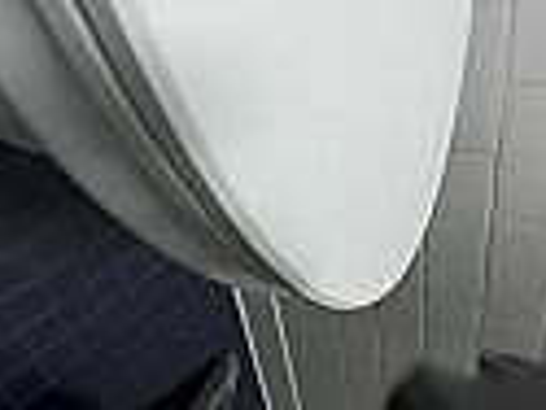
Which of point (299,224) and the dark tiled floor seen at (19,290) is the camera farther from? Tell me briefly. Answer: Probably the dark tiled floor seen at (19,290).
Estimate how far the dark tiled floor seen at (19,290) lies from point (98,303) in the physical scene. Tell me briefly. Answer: Just about 0.120 m.
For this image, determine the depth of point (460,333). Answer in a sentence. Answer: It's about 0.575 m away.
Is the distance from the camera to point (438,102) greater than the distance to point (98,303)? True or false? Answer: False.
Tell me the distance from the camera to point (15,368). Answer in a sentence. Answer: It's roughly 0.534 m from the lens.
